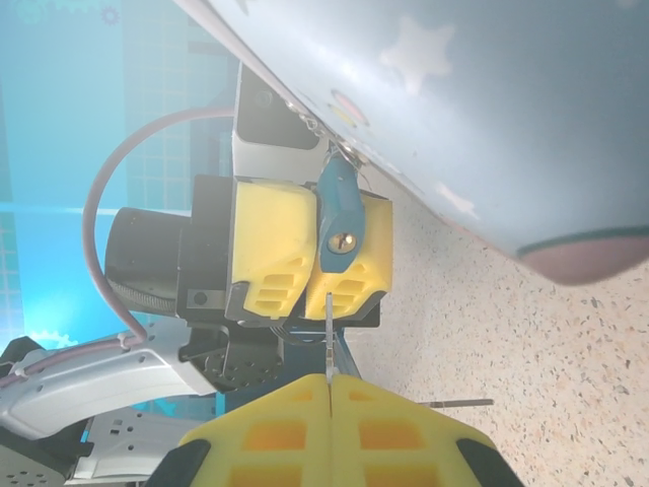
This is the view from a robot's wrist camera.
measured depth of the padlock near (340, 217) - 10.6 centimetres
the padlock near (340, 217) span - 3.6 centimetres
